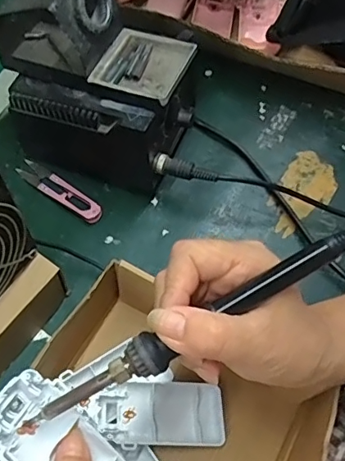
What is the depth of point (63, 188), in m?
0.475
